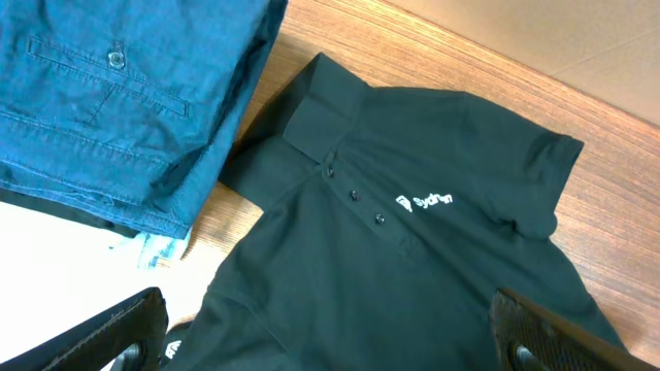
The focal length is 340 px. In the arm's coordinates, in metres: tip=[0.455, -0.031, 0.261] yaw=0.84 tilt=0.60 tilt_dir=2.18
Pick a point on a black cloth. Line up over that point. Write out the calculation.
Black cloth: at (361, 277)
Spot straight below the gripper: (289, 247)
Error right in the picture ≈ 0.078 m
Error up in the picture ≈ -0.031 m
Picture right, in the arm's axes = (cos(yaw), sin(yaw)) = (cos(0.84), sin(0.84)) = (0.667, 0.745)
Picture up, in the arm's axes = (-sin(yaw), cos(yaw)) = (-0.745, 0.667)
Move = error right × picture right + error up × picture up = 0.078 × (0.667, 0.745) + (-0.031) × (-0.745, 0.667) = (0.075, 0.037) m
Goal = tip + move = (0.455, -0.031) + (0.075, 0.037) = (0.530, 0.006) m
Distance to move = √(0.075² + 0.037²) = 0.084 m
Already lined up (within 0.02 m)? 0.084 ≥ 0.02, so no
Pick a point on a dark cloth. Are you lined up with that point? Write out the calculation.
Dark cloth: at (42, 205)
Spot straight below the gripper: (289, 247)
Error right in the picture ≈ -0.228 m
Error up in the picture ≈ 0.039 m
Picture right, in the arm's axes = (cos(yaw), sin(yaw)) = (cos(0.84), sin(0.84)) = (0.667, 0.745)
Picture up, in the arm's axes = (-sin(yaw), cos(yaw)) = (-0.745, 0.667)
Move = error right × picture right + error up × picture up = -0.228 × (0.667, 0.745) + 0.039 × (-0.745, 0.667) = (-0.181, -0.144) m
Goal = tip + move = (0.455, -0.031) + (-0.181, -0.144) = (0.274, -0.175) m
Distance to move = √((-0.181)² + (-0.144)²) = 0.231 m
Lined up (within 0.02 m)? 0.231 ≥ 0.02, so no
